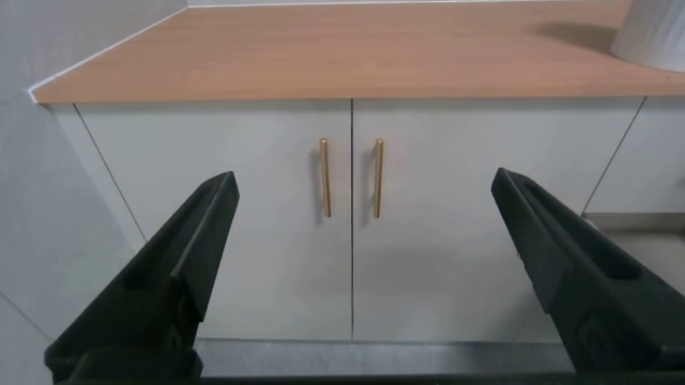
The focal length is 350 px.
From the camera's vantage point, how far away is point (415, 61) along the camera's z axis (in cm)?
54.2

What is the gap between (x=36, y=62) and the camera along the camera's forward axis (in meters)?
0.498

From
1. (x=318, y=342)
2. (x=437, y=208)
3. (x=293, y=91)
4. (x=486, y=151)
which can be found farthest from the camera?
(x=318, y=342)

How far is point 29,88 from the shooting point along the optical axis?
487 mm

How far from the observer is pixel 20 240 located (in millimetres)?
478

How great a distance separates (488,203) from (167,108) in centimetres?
52.7

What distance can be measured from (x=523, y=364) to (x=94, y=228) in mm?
1053

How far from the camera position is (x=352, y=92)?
46.4cm

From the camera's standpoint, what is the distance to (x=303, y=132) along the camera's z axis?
1.693ft

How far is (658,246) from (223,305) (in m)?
0.907

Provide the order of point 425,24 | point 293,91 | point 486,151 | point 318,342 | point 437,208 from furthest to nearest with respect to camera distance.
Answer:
1. point 318,342
2. point 425,24
3. point 437,208
4. point 486,151
5. point 293,91

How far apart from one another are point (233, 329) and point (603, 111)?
0.875 m

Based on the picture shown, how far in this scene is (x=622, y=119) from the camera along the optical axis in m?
0.492

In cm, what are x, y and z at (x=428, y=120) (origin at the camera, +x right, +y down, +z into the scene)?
(12.4, -11.1, 49.9)

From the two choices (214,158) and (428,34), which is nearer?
(214,158)

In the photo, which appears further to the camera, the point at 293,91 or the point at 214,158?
the point at 214,158

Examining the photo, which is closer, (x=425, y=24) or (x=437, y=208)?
(x=437, y=208)

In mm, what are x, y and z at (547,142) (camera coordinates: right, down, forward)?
(307, -82, 519)

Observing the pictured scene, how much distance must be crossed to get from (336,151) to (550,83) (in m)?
0.304

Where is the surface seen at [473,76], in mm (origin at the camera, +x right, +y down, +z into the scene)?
(182, -168, 483)

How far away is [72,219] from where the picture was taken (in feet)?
1.819

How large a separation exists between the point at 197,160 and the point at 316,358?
2.187 ft

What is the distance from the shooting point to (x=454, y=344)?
97.9cm
